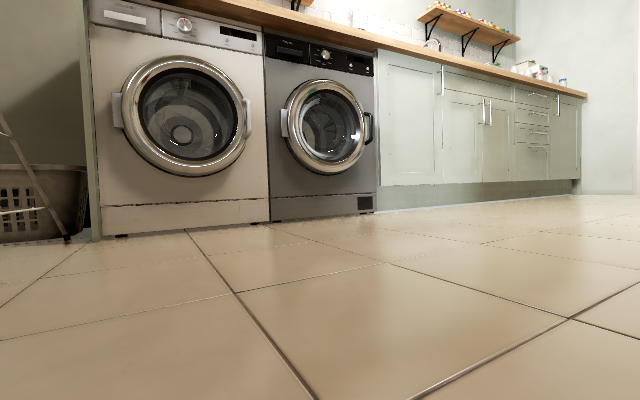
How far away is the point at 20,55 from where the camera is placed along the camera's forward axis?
1.31 m

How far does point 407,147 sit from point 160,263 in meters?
1.38

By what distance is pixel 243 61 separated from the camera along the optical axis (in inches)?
48.43

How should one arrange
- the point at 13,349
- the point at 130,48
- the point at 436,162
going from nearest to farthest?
the point at 13,349
the point at 130,48
the point at 436,162

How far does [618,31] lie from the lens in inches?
97.72

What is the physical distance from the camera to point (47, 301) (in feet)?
1.46

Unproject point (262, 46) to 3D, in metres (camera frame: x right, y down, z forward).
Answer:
(-0.249, -0.666, 1.285)

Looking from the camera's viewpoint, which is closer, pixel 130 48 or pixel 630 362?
pixel 630 362

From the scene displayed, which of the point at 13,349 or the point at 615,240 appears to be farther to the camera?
the point at 615,240

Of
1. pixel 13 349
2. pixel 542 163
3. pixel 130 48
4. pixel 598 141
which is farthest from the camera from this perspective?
pixel 598 141

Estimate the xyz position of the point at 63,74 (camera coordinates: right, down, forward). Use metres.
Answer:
(-1.193, -0.584, 1.378)

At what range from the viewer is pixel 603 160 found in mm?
2607

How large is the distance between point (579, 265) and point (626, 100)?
9.809ft

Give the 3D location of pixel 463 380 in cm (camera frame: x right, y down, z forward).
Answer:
(11.4, 14.3, 23.5)

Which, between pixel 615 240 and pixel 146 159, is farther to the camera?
pixel 146 159

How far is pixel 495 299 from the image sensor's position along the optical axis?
0.39m

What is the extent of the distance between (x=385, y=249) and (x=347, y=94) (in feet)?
3.11

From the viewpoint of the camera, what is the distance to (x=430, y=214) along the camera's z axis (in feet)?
4.88

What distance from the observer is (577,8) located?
2.71 meters

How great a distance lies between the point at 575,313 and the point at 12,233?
1.53m

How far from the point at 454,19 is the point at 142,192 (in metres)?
2.68

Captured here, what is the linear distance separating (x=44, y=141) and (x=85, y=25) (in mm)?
691

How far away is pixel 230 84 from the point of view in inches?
45.69
